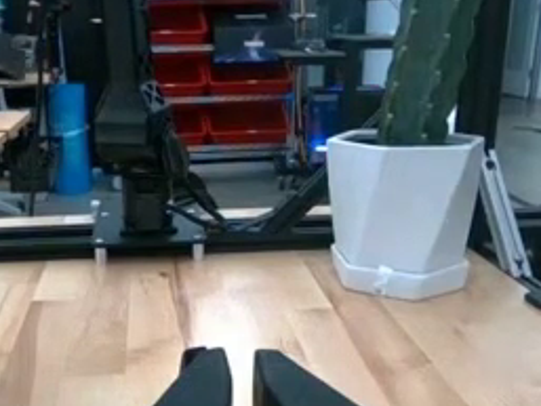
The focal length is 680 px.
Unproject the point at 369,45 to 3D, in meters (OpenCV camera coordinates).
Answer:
(0.490, -0.801, 3.682)

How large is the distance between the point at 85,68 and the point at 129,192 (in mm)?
4198

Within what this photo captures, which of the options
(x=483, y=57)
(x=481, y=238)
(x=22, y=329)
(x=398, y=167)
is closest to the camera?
(x=22, y=329)

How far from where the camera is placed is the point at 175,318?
592mm

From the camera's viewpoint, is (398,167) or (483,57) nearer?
(398,167)

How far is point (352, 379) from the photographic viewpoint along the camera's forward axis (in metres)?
0.497

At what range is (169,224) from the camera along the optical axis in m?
0.767

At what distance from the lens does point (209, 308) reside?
616mm

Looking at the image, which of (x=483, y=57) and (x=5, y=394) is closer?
(x=5, y=394)

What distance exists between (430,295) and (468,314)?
0.044 m

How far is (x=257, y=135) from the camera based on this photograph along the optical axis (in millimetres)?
4943

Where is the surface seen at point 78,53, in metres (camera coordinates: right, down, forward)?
(-1.324, -1.025, 4.666)

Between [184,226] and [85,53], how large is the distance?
4.194 metres

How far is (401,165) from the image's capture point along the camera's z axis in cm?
61.2

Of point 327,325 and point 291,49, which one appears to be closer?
point 327,325

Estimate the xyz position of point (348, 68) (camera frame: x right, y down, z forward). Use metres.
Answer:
(0.396, -0.706, 3.788)

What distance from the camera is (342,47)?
147.29 inches

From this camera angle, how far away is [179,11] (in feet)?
15.704

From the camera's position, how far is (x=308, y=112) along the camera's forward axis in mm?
4786

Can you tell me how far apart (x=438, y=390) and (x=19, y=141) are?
83.18 inches

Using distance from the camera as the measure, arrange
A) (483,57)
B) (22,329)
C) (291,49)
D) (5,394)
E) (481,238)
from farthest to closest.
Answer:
(291,49) > (481,238) > (483,57) > (22,329) > (5,394)

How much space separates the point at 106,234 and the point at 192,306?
18.2 cm

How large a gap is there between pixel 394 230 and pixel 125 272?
0.274 metres
